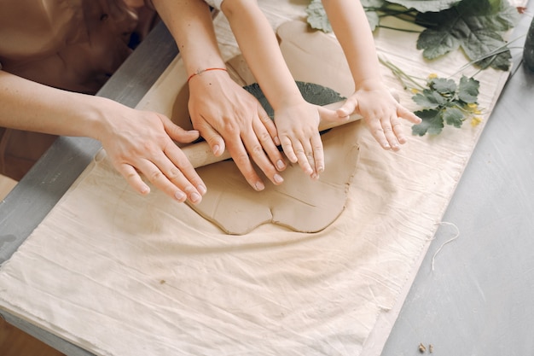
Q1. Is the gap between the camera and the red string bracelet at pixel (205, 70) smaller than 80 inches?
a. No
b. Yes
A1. b. Yes

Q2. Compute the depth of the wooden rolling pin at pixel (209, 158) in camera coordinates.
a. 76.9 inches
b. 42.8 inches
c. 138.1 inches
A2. b. 42.8 inches

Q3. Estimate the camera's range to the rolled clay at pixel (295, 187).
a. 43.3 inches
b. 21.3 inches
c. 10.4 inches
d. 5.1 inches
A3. a. 43.3 inches

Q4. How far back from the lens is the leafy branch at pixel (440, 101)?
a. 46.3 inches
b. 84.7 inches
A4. a. 46.3 inches

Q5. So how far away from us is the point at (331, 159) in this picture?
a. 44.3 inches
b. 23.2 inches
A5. a. 44.3 inches

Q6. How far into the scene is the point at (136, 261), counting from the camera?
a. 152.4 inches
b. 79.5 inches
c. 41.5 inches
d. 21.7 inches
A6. c. 41.5 inches

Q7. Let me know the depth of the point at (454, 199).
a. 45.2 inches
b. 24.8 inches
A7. a. 45.2 inches

